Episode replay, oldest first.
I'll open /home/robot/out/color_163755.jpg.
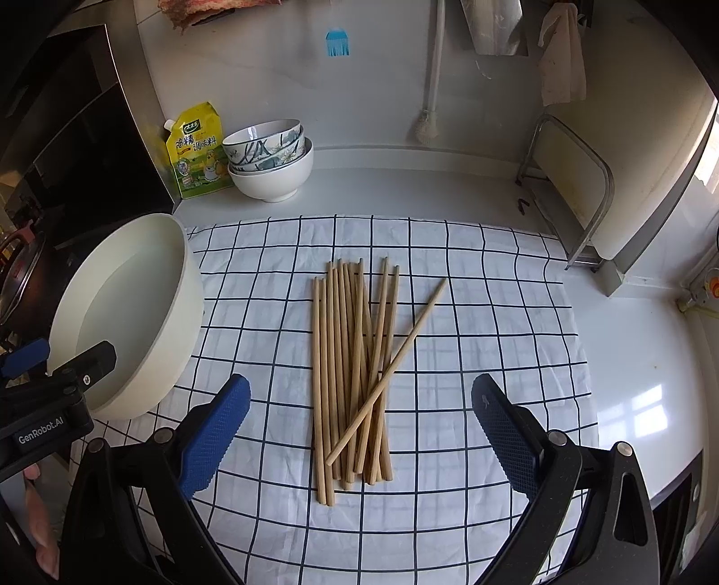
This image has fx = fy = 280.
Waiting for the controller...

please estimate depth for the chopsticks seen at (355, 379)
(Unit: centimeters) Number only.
24.9

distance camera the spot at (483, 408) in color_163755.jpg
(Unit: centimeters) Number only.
9.5

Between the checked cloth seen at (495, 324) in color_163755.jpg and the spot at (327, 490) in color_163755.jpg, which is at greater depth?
checked cloth seen at (495, 324) in color_163755.jpg

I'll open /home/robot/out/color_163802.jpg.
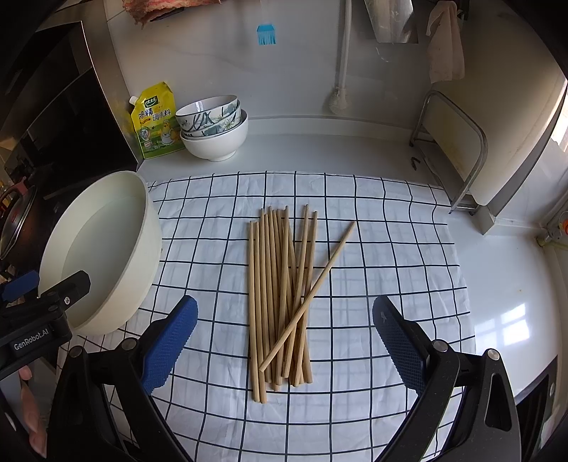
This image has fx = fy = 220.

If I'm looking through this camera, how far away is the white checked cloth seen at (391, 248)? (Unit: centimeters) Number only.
28.7

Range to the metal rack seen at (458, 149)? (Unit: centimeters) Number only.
27.2

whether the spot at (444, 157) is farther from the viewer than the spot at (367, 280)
yes

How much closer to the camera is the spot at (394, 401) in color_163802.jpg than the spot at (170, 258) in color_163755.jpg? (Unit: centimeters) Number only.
13.8

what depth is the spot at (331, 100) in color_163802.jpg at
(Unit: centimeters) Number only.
37.7

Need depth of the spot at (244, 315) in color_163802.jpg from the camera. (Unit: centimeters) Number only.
24.8

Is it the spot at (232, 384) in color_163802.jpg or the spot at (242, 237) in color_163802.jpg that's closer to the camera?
spot at (232, 384) in color_163802.jpg

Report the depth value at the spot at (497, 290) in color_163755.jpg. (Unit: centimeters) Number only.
30.7

